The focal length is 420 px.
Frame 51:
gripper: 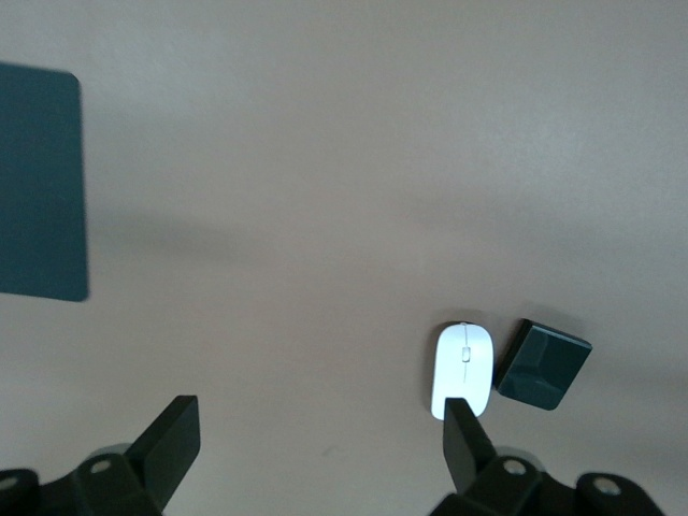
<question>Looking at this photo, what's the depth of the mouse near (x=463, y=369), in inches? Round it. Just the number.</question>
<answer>16</answer>
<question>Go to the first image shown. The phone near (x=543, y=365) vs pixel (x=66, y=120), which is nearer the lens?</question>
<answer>pixel (x=66, y=120)</answer>
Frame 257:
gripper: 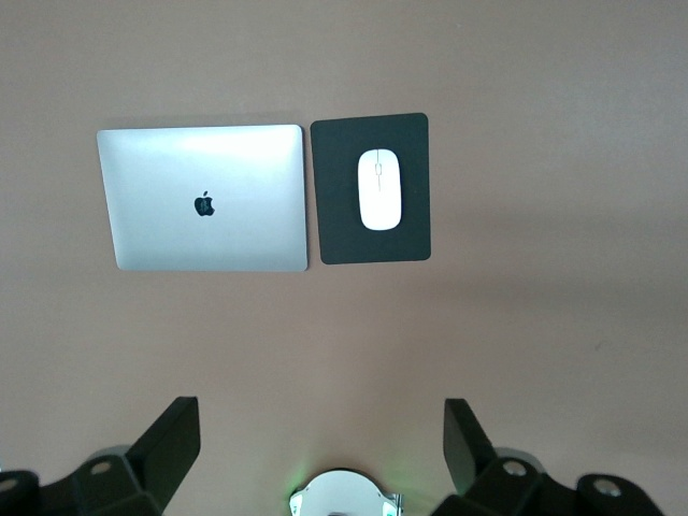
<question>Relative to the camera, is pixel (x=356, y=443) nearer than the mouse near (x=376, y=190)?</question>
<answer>No.</answer>
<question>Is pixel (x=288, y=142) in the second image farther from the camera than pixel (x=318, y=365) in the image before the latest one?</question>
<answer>Yes.</answer>
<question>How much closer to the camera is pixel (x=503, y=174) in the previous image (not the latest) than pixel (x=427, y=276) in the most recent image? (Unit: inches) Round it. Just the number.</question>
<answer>10</answer>
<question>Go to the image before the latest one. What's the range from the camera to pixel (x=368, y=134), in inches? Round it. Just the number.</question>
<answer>14</answer>
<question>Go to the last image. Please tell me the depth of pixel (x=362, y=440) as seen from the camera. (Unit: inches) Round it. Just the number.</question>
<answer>28</answer>
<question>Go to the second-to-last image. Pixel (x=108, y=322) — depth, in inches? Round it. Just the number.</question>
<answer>16</answer>
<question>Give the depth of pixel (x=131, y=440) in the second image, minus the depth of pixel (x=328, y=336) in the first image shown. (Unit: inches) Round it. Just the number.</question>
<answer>12</answer>
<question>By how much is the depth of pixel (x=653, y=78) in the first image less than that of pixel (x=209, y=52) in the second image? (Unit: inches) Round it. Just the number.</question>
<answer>8</answer>
